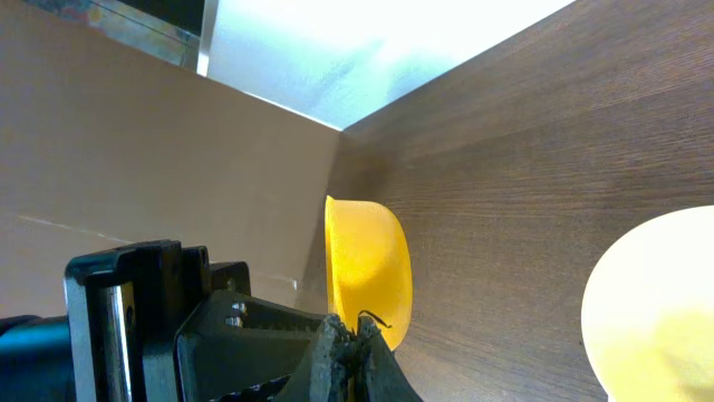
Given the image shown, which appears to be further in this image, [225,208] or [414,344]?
[225,208]

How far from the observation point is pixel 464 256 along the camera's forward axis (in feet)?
1.44

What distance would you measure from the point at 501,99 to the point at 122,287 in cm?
46.6

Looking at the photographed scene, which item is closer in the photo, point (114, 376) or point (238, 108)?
point (114, 376)

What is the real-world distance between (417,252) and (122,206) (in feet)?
2.06

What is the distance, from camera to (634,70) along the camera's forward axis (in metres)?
0.32

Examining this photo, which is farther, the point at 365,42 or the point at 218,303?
the point at 365,42

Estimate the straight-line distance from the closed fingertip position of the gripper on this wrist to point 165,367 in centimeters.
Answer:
5.6

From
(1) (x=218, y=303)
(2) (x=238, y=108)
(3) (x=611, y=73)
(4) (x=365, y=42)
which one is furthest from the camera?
(2) (x=238, y=108)

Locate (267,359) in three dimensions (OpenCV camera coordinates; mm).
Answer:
(-28, 51, 116)

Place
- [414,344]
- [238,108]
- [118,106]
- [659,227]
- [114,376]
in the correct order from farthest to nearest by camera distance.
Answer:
[238,108] > [118,106] > [414,344] > [659,227] > [114,376]

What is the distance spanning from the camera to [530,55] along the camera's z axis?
44.1 cm

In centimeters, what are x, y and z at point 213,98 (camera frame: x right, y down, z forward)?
(-32.9, -23.8, 84.7)

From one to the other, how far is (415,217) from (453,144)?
0.12m

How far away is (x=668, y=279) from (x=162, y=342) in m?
0.27

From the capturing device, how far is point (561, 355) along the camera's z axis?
303 millimetres

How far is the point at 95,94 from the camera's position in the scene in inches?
29.58

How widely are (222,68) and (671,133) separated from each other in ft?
2.56

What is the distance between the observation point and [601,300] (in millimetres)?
217

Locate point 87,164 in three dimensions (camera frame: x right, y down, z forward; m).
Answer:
(-0.547, -0.073, 0.737)

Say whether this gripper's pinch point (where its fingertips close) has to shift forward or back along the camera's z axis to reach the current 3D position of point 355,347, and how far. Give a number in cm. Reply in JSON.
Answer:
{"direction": "back", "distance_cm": 1.9}

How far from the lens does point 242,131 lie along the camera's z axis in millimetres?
870

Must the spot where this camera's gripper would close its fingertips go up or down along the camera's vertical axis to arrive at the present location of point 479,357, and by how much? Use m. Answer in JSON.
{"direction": "down", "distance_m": 0.129}

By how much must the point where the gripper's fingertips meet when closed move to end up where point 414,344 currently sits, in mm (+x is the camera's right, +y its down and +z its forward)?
(79, 152, 374)

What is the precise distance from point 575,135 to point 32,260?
91.7cm

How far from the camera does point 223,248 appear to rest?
2.735 ft

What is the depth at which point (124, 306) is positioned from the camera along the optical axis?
107 millimetres
